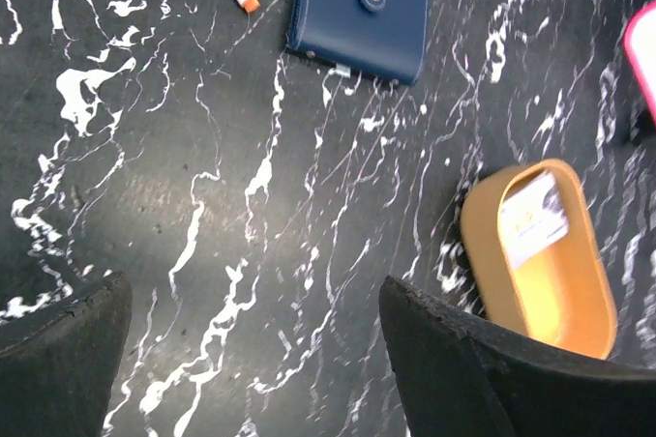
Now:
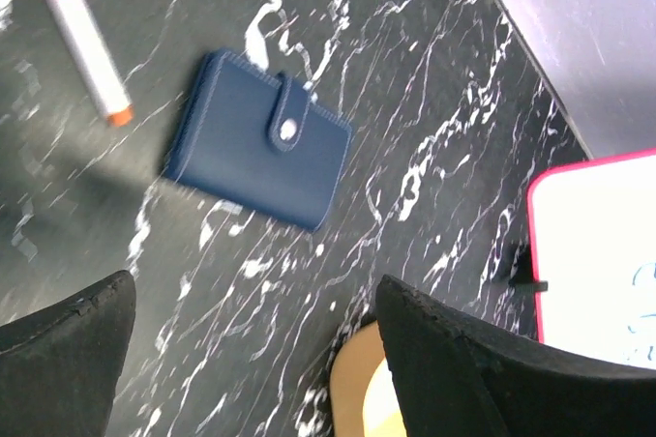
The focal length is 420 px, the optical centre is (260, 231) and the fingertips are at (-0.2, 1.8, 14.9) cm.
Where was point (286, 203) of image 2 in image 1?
[385, 61]
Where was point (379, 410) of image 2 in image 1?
[517, 251]
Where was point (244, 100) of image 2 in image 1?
out of view
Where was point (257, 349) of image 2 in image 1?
[388, 198]
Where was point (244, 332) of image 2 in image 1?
[373, 181]
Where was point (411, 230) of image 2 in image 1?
[507, 91]
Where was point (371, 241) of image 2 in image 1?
[469, 101]
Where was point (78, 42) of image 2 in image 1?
out of view
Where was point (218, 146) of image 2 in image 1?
[323, 20]
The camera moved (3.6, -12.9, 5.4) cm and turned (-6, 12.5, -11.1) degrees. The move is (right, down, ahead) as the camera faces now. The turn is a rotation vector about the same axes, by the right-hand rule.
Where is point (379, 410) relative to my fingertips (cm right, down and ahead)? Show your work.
Same point in image 1: (517, 251)
Lens distortion: small
With the camera's turn undone = (517, 251) rotated by (6, -12.5, 11.1) degrees = (400, 243)
Shift in y = 243 − 410 = -167 px
Pixels from centre = 243 − 231 = 12 px
Depth = (focal length × move down − pixels from centre × move ahead) / shift = (420 × (-12.9) − 12 × 5.4) / (-167) = (-5418 − 64.8) / (-167) = -5482.8 / (-167) = 32.8 cm
Right of the camera ≈ 9.4 cm
Down from the camera ≈ 14.1 cm
From the fingertips = (right, down, depth) − fingertips = (9.4, 14.1, 32.8) − (-0.2, 1.8, 14.9) = (9.6, 12.3, 17.9) cm
Would the fingertips close on that exact spot? no
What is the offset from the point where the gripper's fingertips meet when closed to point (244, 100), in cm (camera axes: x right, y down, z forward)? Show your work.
Same point in image 1: out of view, so can't triangulate
Estimated depth ≈ 22.3 cm
Right of the camera = (x − centre x) × depth / focal length = (244 − 260) × 22.3 / 420 = -0.8 cm
Down from the camera = (y − centre y) × depth / focal length = (100 − 231) × 22.3 / 420 = -7.0 cm
From the fingertips = (right, down, depth) − fingertips = (-0.8, -7.0, 22.3) − (-0.2, 1.8, 14.9) = (-0.6, -8.8, 7.4) cm
Would the fingertips close on that exact spot? no
